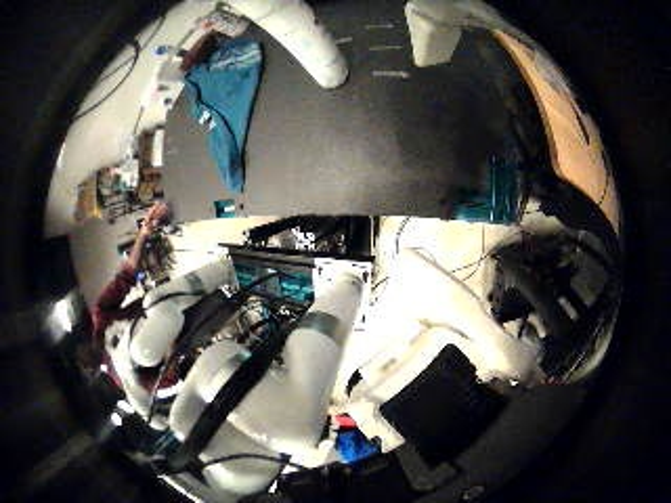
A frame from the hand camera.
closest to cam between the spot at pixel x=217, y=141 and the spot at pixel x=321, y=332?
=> The spot at pixel x=321, y=332
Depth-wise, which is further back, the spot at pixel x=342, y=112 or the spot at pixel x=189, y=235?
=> The spot at pixel x=189, y=235
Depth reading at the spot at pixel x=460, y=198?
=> Roughly 16.8 centimeters
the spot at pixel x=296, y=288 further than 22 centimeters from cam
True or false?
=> True
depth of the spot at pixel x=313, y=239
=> Roughly 41.5 centimeters
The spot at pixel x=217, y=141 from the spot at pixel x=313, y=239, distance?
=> Roughly 34.6 centimeters
